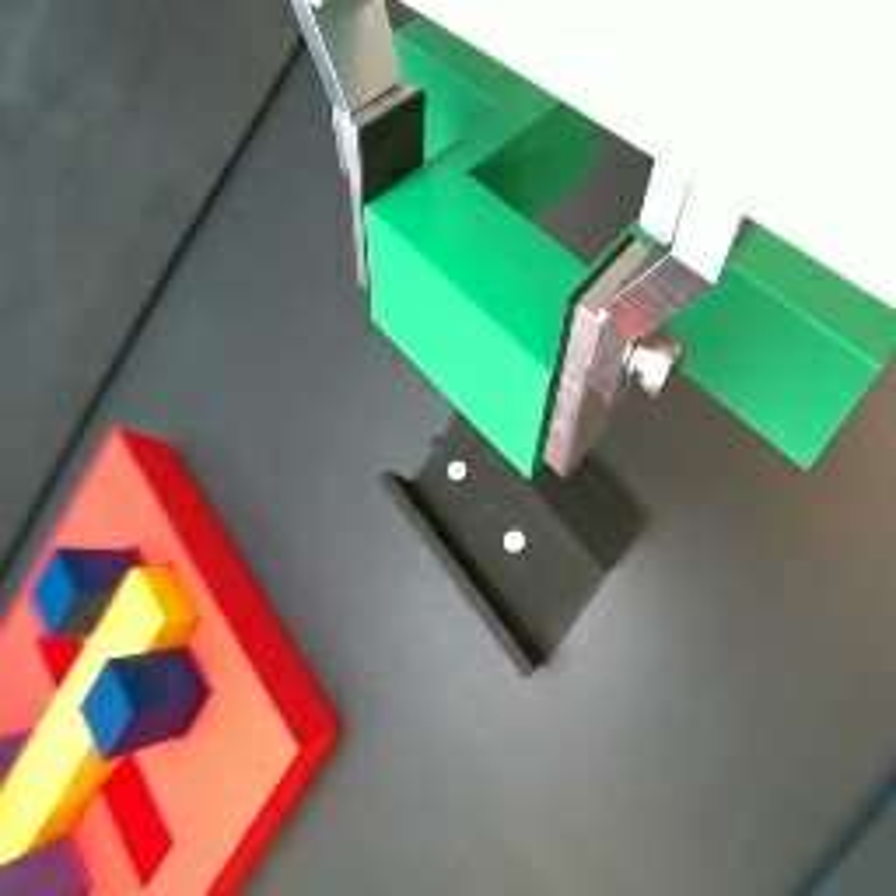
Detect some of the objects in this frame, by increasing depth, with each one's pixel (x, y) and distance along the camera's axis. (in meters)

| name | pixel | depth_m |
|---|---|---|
| blue block | [134, 705] | 0.301 |
| blue block | [75, 589] | 0.324 |
| red puzzle board | [264, 729] | 0.330 |
| black metal bracket | [530, 558] | 0.335 |
| yellow block | [57, 771] | 0.346 |

